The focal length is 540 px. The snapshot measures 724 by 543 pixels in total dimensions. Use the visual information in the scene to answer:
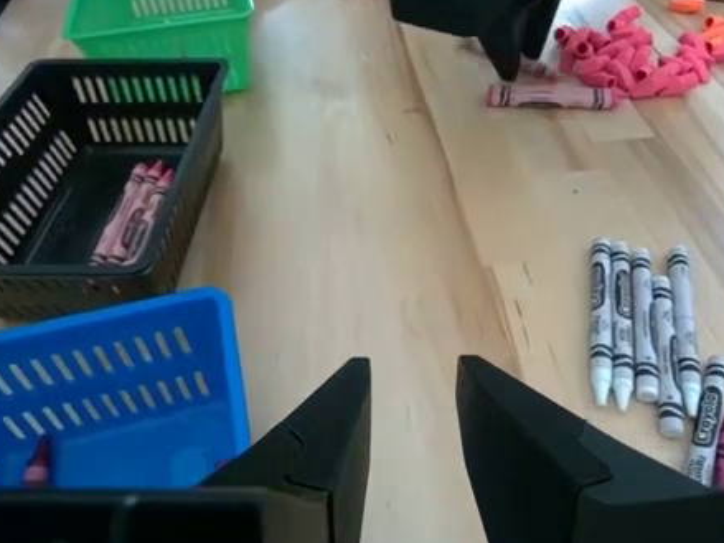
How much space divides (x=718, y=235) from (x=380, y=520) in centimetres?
22.6

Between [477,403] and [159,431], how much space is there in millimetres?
162

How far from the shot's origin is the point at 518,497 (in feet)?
0.242

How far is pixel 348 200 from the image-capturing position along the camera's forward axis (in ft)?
0.980

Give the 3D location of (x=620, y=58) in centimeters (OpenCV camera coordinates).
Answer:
(18.2, -14.9, 37.5)

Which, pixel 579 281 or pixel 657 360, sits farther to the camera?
pixel 579 281

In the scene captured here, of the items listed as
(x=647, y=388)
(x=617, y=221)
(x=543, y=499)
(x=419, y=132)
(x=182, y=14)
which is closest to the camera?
(x=543, y=499)

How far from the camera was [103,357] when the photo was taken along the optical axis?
0.190m

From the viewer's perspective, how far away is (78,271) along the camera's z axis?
0.665 feet

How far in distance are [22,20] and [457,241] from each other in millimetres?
429

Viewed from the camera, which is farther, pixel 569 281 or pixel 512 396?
pixel 569 281

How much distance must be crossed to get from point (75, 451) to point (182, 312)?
0.250ft

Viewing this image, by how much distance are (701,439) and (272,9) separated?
0.436m

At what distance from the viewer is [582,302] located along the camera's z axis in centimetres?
24.9

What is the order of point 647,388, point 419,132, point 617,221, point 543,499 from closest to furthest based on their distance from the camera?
point 543,499 → point 647,388 → point 617,221 → point 419,132

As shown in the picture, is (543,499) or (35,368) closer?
(543,499)

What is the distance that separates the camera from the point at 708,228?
0.279 metres

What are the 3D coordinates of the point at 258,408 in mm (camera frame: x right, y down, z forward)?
(-42, 56, 218)

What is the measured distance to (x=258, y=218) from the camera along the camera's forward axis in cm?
29.1

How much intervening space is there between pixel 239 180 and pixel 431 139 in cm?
11.9

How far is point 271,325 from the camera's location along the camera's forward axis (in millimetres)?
244

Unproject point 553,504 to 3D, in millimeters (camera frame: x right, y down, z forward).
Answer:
(23, 28, 63)

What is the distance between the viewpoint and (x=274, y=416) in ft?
0.707
